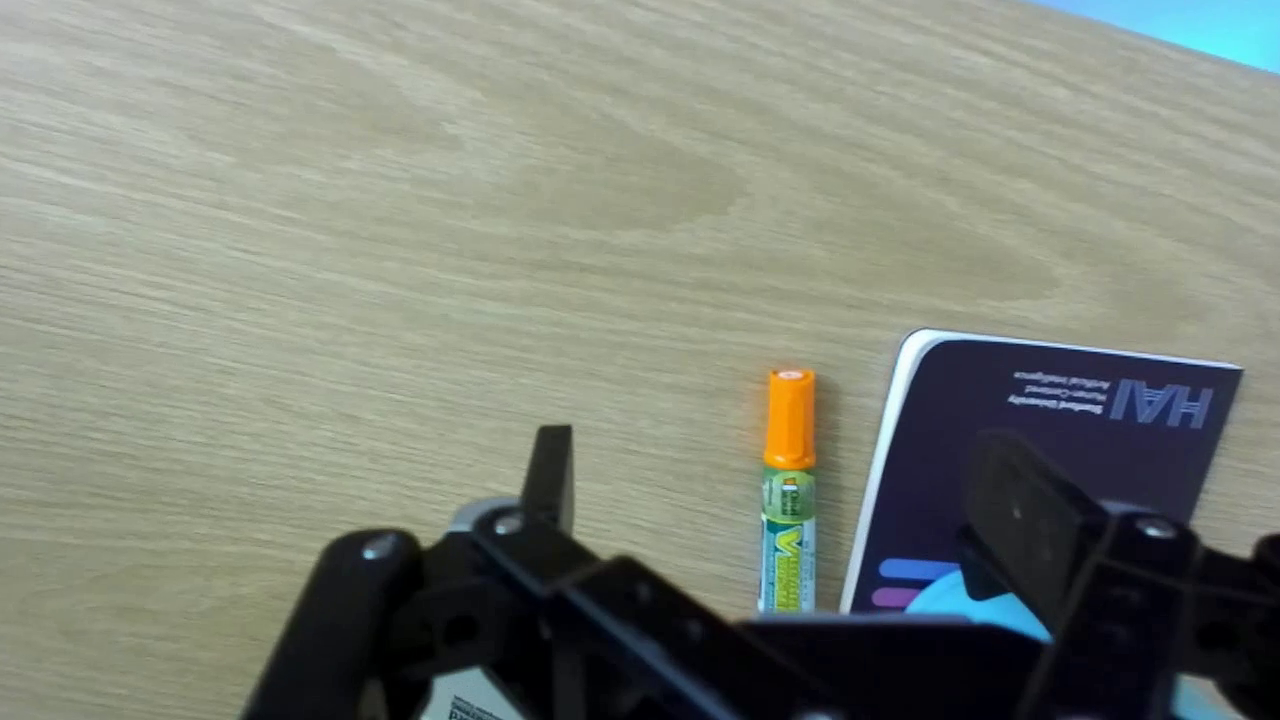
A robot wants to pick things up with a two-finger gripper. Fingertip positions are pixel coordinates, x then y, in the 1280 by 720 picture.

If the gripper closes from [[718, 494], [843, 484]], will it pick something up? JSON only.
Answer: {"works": true}

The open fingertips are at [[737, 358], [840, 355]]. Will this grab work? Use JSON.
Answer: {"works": false, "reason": "off_balance"}

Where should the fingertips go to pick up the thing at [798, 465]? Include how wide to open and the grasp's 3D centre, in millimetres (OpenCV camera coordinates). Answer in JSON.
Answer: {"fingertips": [[732, 483], [832, 479]], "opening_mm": 41, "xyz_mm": [57, 47, 294]}

